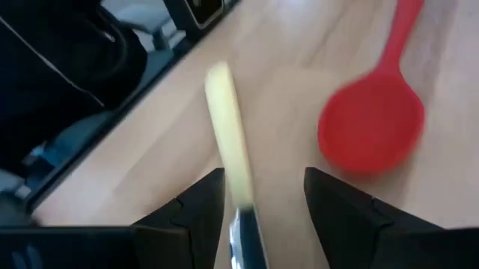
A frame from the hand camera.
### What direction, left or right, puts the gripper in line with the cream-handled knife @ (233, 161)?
left

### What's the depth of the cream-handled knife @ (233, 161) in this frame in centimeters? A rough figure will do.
14

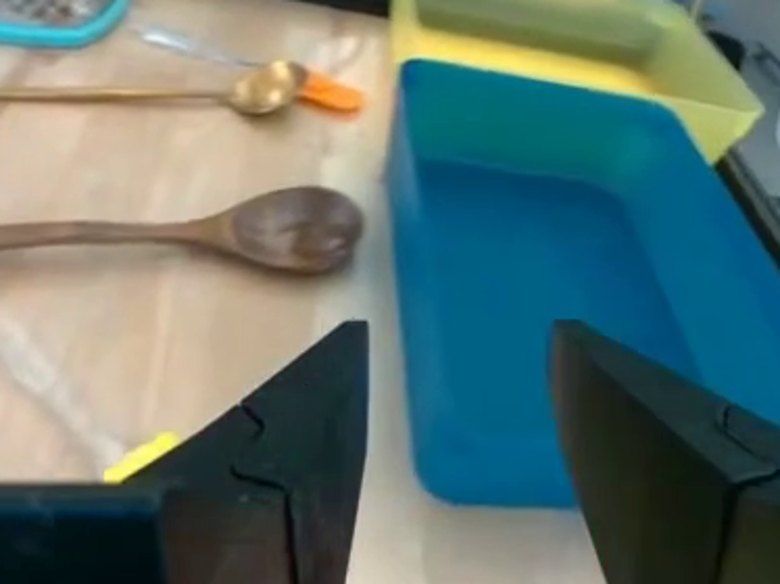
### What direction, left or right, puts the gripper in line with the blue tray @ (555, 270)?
right

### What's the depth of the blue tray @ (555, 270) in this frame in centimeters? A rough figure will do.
40

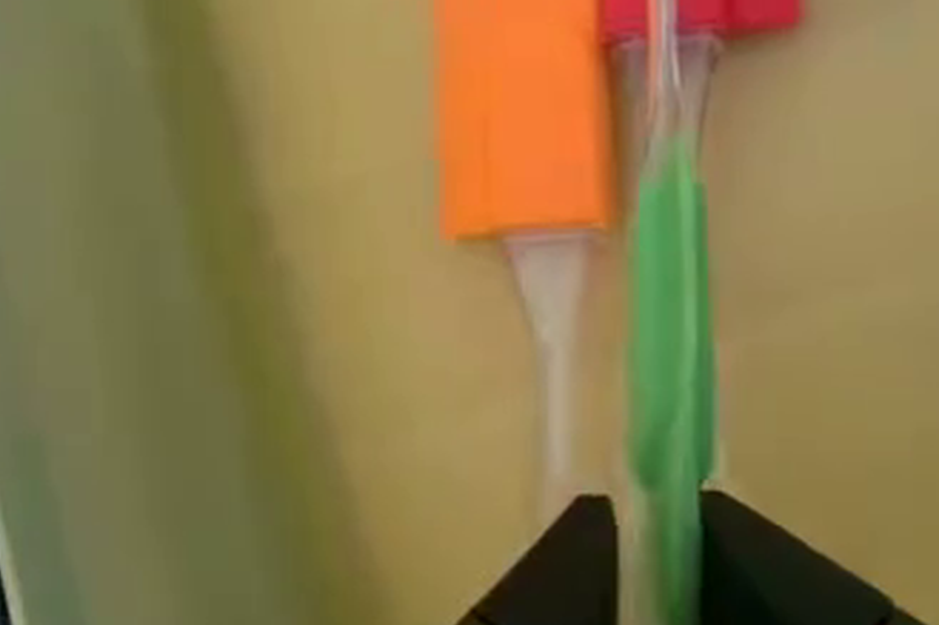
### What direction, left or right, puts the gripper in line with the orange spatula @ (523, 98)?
left

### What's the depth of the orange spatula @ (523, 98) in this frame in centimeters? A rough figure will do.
15

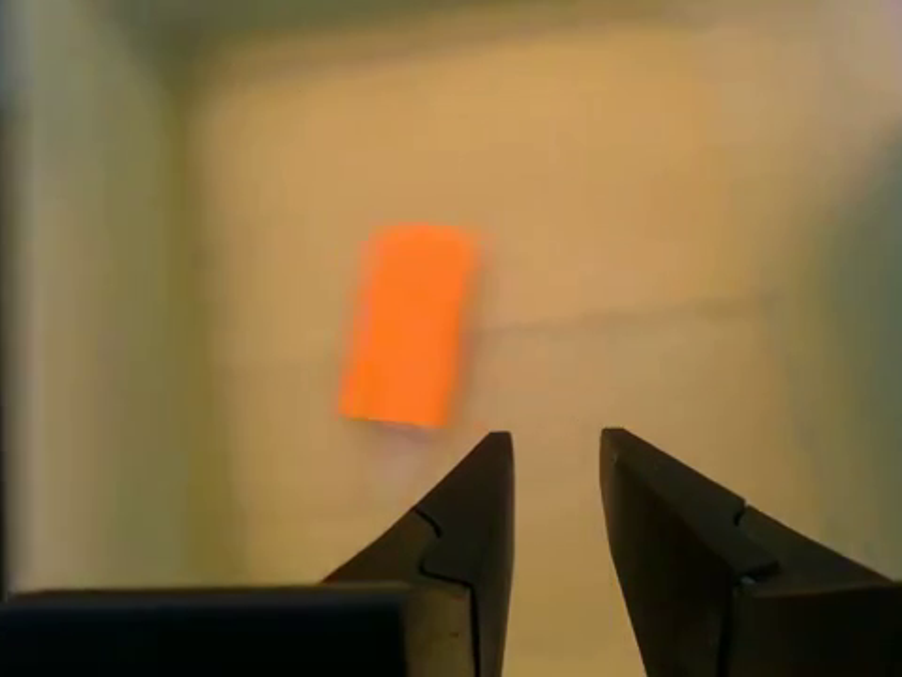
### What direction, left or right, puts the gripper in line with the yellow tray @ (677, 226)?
right

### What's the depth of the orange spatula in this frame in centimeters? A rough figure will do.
17

